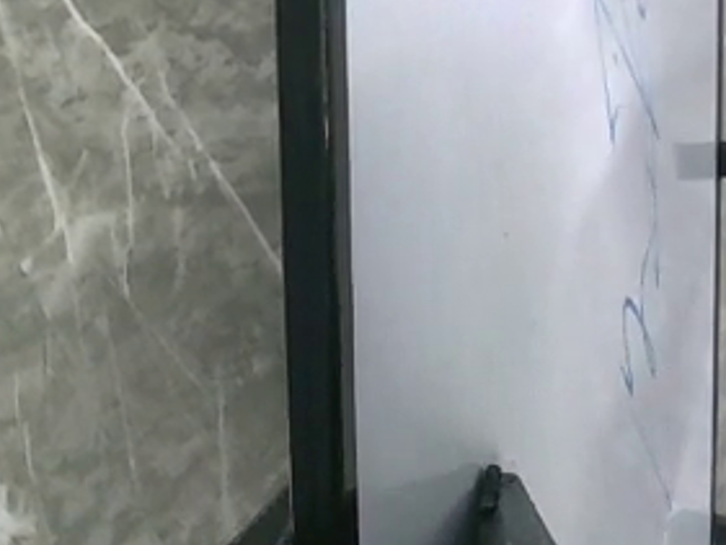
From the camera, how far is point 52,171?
0.312 meters

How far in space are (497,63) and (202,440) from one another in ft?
0.656

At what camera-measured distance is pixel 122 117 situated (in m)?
0.323

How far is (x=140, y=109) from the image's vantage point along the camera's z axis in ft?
1.067

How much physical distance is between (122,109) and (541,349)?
196 mm

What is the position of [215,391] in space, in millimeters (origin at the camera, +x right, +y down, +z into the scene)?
(-46, 38, 322)

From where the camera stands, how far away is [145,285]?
12.54 inches

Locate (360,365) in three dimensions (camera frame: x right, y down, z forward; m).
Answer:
(0.000, 0.010, 0.111)

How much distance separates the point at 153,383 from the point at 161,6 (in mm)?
118

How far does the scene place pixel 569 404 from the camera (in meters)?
0.180

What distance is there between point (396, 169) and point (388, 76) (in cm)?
1.1

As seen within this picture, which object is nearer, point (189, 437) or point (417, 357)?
point (417, 357)

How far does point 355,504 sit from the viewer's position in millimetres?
111

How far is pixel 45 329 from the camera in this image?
30.5 cm

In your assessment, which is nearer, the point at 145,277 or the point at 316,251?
the point at 316,251

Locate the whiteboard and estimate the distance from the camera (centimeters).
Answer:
(510,164), 15.6 centimeters

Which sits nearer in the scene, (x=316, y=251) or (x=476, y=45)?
(x=316, y=251)

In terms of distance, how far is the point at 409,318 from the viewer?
0.405ft
